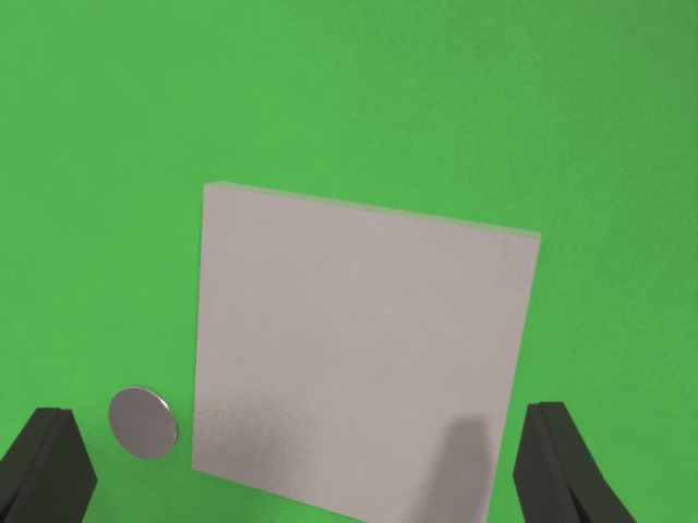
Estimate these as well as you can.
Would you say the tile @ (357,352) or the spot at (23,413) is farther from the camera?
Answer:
I'd go with the spot at (23,413).
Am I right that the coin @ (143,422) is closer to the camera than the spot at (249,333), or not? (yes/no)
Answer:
no
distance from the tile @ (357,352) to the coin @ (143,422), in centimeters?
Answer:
About 8.2 centimeters apart.
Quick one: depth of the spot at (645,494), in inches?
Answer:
The depth is 6.2 inches.
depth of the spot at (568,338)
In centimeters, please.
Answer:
Roughly 15.4 centimeters from the viewpoint.
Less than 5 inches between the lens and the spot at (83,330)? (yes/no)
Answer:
no
